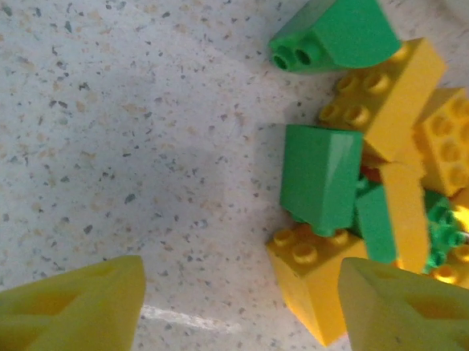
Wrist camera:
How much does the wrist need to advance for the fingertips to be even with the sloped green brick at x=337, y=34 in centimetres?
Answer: 4.7 centimetres more.
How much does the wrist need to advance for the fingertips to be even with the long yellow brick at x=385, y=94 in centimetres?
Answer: 5.3 centimetres more.
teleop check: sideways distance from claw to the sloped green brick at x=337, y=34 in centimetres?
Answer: Roughly 3.2 centimetres to the right.
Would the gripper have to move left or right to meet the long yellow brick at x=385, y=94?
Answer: Pretty sure it's right.
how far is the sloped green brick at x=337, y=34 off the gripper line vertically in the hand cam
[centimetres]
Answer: 6.2 centimetres up relative to the gripper axis.
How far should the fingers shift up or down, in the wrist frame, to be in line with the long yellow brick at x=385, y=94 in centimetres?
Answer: Estimate: 4.0 centimetres up.
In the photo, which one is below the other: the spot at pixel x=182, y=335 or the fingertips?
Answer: The spot at pixel x=182, y=335 appears below the fingertips in the photo.
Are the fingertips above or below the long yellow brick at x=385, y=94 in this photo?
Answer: The fingertips appear below the long yellow brick at x=385, y=94 in the photo.
